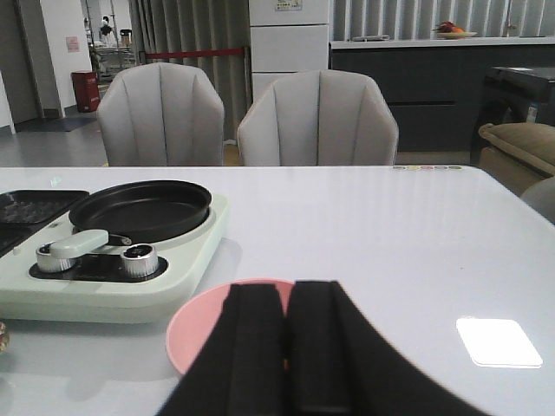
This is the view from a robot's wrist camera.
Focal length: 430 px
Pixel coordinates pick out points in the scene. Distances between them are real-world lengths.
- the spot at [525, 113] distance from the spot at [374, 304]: 160.3 centimeters
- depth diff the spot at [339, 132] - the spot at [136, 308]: 94.4 centimeters
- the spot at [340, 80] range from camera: 132.8 centimeters
